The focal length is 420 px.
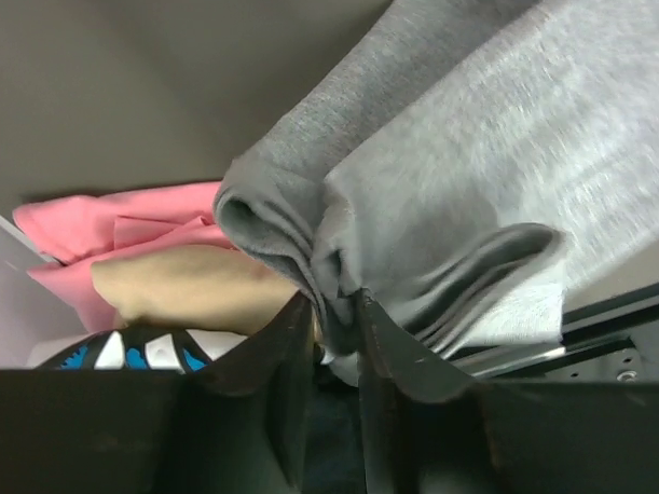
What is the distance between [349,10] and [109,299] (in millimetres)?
202

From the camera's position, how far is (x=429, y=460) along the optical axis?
0.04 m

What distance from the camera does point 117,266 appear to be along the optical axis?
235 millimetres

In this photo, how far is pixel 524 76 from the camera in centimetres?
18.3

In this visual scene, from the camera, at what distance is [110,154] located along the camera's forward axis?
247 mm

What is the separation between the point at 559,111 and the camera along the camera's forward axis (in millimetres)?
192

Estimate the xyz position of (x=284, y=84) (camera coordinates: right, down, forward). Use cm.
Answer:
(-2.4, -8.5, 21.9)

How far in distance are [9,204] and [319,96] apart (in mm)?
223

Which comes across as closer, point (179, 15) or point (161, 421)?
point (161, 421)

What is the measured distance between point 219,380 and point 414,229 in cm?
13.1

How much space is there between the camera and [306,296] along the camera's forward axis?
0.447 feet

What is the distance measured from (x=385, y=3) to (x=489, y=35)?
50 mm

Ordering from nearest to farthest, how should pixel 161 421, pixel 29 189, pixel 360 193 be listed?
pixel 161 421 → pixel 360 193 → pixel 29 189

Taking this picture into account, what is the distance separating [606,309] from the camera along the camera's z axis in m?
0.31

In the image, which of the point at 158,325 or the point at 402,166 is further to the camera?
the point at 158,325

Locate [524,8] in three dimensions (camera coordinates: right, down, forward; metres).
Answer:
(0.088, -0.107, 0.187)

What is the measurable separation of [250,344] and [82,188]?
22.4 centimetres

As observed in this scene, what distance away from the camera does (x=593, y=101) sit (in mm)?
193

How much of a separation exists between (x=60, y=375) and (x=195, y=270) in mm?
209

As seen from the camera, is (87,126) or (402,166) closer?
(402,166)

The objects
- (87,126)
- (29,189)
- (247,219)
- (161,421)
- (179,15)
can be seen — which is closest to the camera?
(161,421)

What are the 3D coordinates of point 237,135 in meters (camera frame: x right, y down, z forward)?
(-0.052, -0.063, 0.237)

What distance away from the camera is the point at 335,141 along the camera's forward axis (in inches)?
7.54
